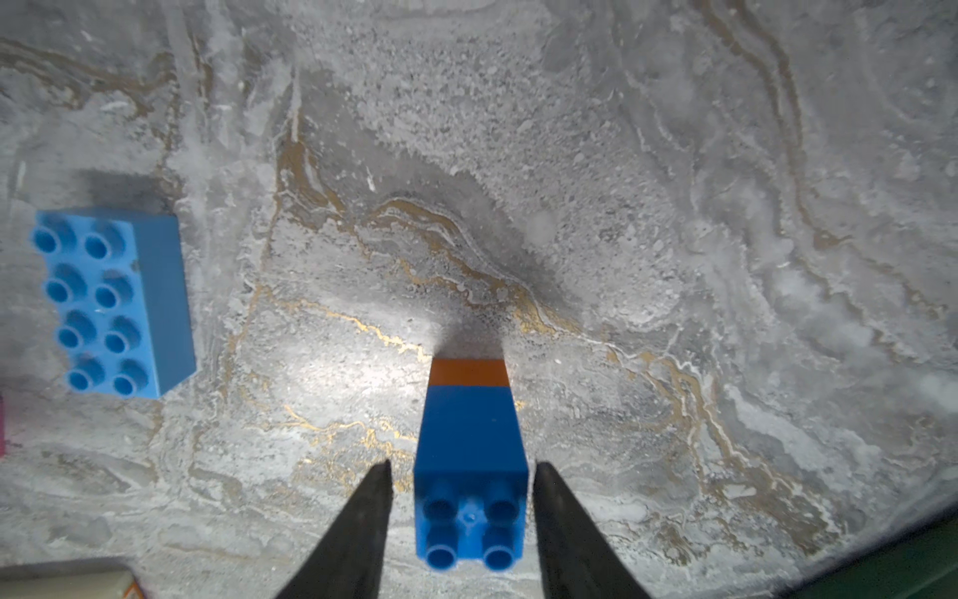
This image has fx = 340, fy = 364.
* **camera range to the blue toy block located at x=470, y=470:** 9 cm
